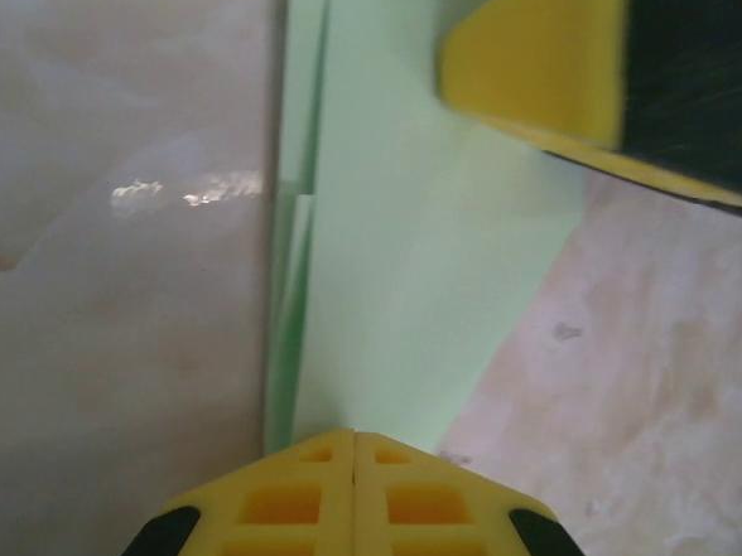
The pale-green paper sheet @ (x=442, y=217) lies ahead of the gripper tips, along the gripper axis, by 3.8 cm.
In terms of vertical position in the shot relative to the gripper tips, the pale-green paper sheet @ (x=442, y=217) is further up.
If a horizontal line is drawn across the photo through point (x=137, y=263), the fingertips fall below it.
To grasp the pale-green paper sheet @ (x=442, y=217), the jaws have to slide right.
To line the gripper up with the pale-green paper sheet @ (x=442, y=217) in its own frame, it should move 2.0 cm right and 3.4 cm up.
